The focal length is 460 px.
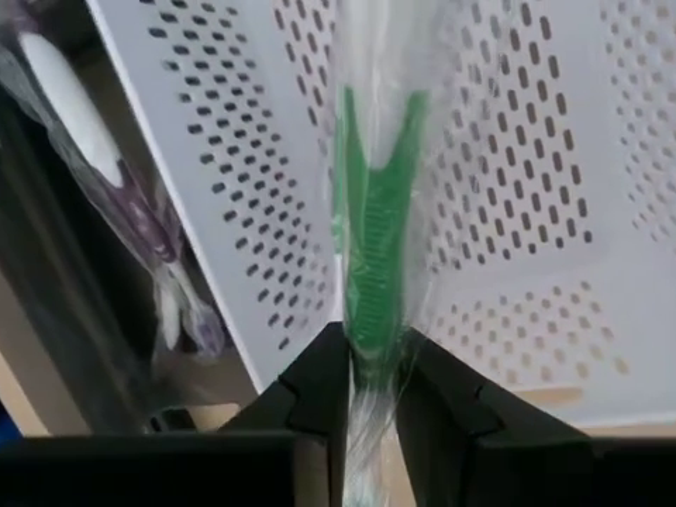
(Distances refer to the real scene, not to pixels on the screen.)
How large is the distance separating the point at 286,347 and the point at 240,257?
3.7cm

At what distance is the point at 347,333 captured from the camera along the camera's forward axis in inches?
3.83

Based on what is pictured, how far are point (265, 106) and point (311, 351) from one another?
0.12 meters

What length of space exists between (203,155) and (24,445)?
0.412 ft

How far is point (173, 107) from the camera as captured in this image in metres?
0.14

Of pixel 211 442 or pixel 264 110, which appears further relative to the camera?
pixel 264 110

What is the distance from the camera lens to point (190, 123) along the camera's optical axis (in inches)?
5.77

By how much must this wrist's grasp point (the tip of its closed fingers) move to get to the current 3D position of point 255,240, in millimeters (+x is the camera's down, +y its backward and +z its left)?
(-25, -53, 36)

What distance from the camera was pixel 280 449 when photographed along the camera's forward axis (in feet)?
0.12

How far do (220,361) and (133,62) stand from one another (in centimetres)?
12.8

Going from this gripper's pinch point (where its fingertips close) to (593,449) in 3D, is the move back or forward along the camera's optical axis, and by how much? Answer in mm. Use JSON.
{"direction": "back", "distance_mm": 73}

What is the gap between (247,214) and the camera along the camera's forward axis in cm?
16.1

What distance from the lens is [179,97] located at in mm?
144

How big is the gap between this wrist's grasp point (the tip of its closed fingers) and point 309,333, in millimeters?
66

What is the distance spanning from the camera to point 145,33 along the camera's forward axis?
0.454ft

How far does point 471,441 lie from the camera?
0.06 metres

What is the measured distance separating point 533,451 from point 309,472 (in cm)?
2.3

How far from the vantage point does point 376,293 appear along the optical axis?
101mm

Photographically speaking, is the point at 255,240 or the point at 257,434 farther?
the point at 255,240

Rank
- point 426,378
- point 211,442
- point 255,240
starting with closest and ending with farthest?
point 211,442
point 426,378
point 255,240

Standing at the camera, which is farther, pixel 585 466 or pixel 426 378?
pixel 426 378

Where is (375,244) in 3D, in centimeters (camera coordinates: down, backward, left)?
(-0.2, -10.2, -0.8)

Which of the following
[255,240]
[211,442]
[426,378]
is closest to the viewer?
[211,442]

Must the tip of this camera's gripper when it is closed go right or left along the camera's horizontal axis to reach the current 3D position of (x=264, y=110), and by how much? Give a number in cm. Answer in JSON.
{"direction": "left", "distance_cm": 3.5}

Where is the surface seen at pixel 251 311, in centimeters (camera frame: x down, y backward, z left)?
(2.0, -15.8, 3.0)

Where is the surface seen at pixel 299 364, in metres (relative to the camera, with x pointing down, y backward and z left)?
(0.020, -0.082, 0.007)

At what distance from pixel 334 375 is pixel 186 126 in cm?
10.5
